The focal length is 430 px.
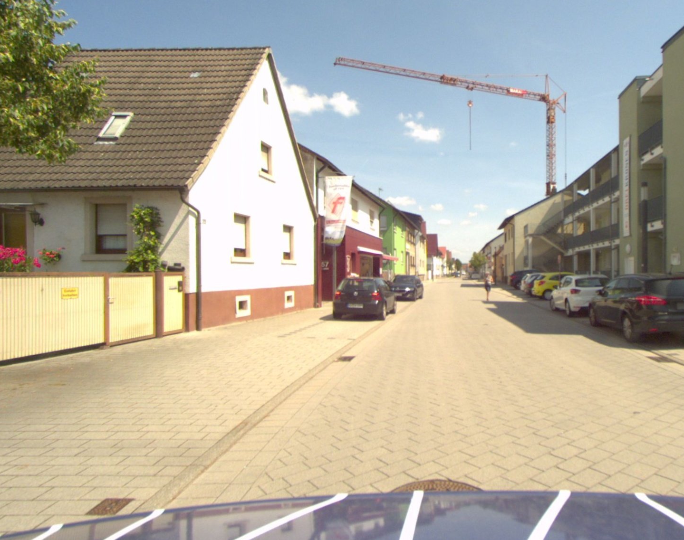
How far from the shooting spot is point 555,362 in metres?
7.40

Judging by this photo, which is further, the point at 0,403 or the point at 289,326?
the point at 289,326

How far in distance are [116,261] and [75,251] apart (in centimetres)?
111

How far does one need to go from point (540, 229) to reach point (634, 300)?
1411 inches

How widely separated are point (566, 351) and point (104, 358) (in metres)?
9.18

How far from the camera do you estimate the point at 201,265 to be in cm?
1185

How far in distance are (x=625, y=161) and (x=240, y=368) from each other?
19.8 metres

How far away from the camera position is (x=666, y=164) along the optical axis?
14.5 metres

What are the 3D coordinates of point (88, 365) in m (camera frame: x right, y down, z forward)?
(-4.29, 1.69, 8.51)

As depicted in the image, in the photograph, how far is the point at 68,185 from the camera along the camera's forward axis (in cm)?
1187

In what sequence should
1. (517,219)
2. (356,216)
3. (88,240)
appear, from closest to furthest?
(88,240), (356,216), (517,219)

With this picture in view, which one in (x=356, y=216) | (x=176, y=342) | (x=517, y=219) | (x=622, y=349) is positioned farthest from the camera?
(x=517, y=219)

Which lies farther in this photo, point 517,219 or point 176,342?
point 517,219

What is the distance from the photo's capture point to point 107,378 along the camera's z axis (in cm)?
763

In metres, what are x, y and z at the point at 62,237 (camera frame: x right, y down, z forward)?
(-6.60, -0.78, 12.04)

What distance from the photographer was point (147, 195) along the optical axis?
11.1 meters

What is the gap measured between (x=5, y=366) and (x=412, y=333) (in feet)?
26.6

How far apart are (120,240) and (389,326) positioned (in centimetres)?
749

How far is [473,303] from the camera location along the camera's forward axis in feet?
71.4

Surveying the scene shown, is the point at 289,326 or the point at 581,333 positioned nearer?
the point at 581,333

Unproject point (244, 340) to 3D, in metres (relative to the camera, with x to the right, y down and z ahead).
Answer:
(-2.20, 1.70, 11.00)

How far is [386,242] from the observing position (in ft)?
128

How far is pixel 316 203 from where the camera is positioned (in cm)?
1923
